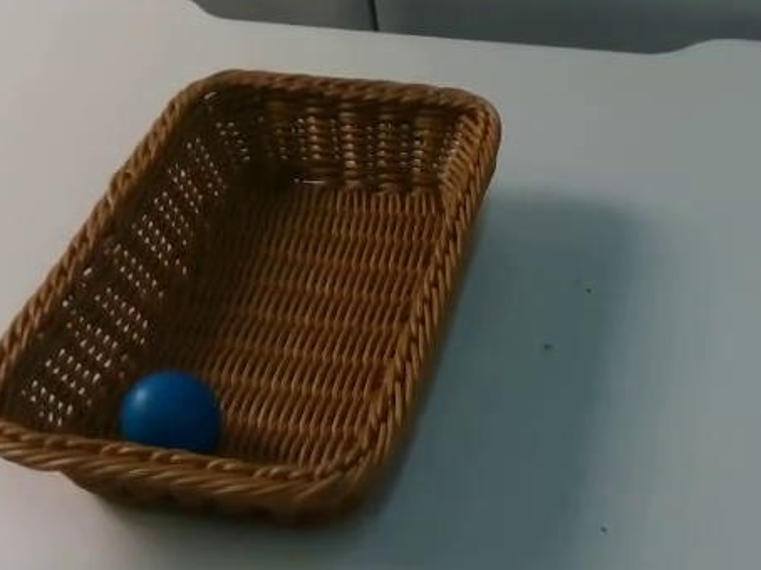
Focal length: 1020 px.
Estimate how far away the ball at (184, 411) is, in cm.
46.0
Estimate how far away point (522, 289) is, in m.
0.575
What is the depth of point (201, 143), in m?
0.606
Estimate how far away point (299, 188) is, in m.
0.631
